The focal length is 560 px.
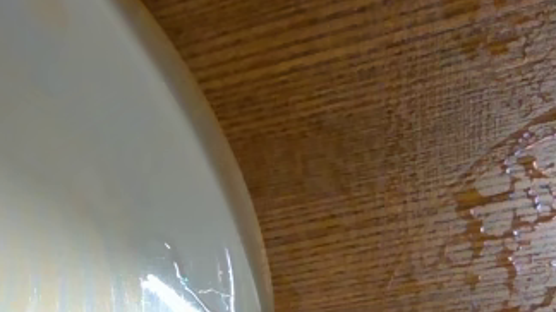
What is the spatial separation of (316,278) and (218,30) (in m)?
0.070

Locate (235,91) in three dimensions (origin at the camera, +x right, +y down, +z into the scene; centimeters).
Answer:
(-1.0, -1.5, 13.1)

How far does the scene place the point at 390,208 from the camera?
139 mm

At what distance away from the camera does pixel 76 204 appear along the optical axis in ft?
0.416

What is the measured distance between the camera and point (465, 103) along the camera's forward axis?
0.127m

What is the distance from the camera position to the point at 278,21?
12.3 centimetres

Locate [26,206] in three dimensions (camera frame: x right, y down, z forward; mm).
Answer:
(-60, 12, 131)

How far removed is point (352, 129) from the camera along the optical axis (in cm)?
13.2

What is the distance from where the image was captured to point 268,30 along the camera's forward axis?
4.88 inches

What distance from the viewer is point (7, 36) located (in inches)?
4.61

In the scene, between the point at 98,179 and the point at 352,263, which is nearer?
the point at 98,179

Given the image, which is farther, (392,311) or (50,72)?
(392,311)

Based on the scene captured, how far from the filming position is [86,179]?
124 mm

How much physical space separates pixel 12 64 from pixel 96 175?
3.0 centimetres

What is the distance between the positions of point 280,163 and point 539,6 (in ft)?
0.218

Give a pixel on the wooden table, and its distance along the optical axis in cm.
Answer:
[549, 120], 12.6 cm
